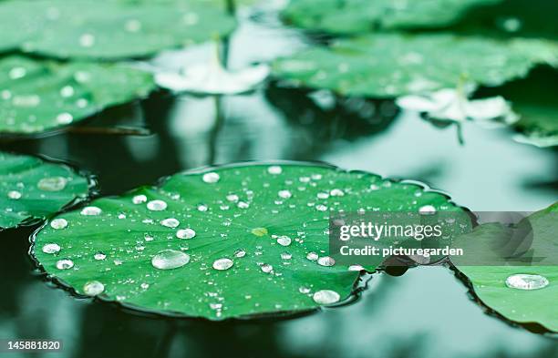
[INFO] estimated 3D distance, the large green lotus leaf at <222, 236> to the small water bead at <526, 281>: 14.2 cm.
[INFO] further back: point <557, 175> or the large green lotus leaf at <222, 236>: Point <557, 175>.
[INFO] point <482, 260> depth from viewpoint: 51.7 cm.
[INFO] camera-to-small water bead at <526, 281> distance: 49.8 cm.
